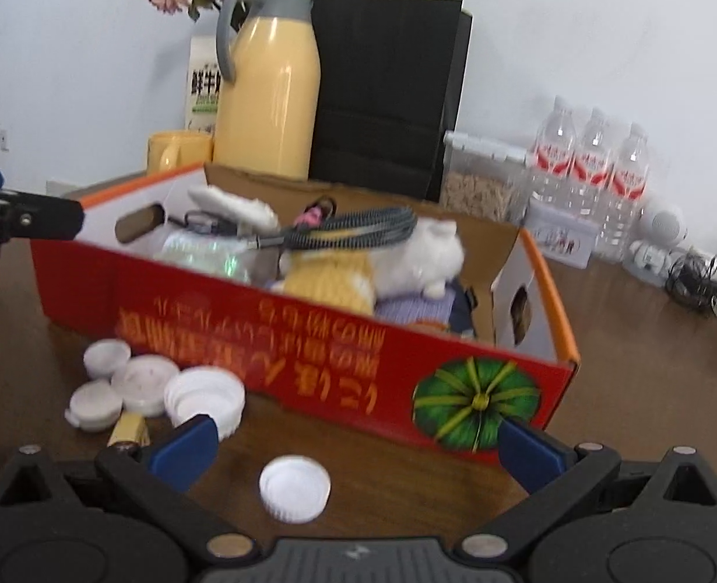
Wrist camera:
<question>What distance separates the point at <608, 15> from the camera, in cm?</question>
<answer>Approximately 50cm</answer>
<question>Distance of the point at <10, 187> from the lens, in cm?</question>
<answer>Approximately 125cm</answer>
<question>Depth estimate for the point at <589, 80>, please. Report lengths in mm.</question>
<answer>Approximately 554mm</answer>
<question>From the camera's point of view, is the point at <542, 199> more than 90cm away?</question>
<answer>No</answer>
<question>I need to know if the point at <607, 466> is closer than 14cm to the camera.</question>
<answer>Yes</answer>
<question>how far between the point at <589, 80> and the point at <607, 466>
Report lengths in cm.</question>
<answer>Approximately 68cm</answer>
